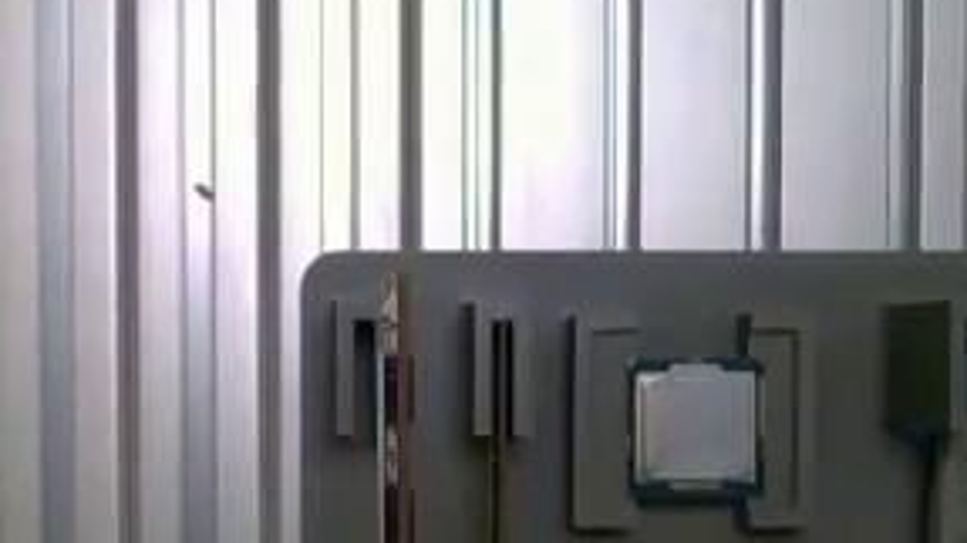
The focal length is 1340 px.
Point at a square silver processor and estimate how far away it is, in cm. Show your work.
Position in the image: (695, 409)
Opposite edges: (695, 362), (695, 494)
Size in the image = 494 − 362 = 132 px
Physical size ≈ 3.5 cm
Depth = focal length × physical size ÷ size in the image = 1340 × 3.5 ÷ 132 = 35.5 cm
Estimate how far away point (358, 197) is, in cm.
37.2
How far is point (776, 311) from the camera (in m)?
0.36
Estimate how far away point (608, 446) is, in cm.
35.9
